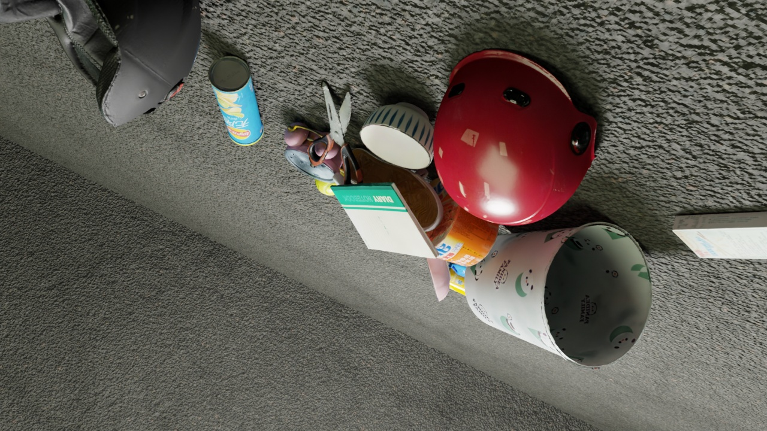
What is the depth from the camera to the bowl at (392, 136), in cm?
83.2
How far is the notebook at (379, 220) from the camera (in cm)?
95.7
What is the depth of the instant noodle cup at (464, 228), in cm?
99.2
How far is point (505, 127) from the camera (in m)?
0.628
